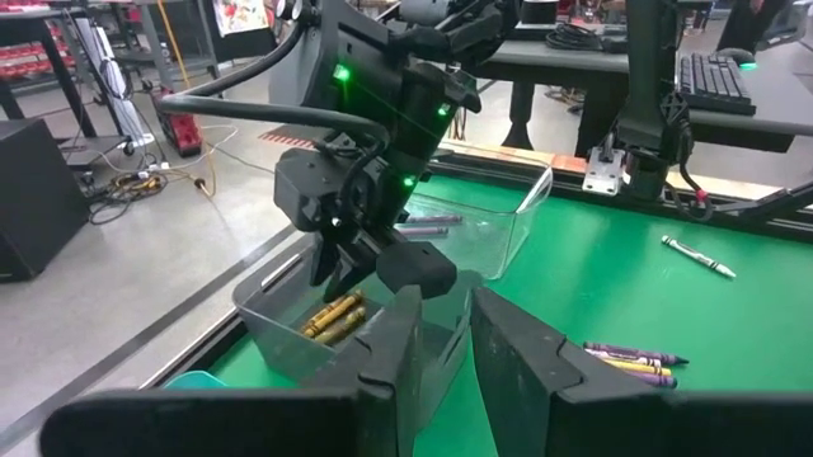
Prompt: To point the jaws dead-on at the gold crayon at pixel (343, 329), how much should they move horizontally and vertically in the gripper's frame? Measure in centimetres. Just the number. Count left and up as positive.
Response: [8.0, -18.5]

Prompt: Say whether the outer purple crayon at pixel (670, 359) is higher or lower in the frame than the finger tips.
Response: lower

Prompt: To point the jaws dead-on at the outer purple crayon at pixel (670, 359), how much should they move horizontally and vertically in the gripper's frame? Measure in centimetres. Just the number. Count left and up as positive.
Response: [-23.0, -18.5]

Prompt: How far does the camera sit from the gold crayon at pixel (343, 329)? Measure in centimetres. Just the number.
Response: 42.6

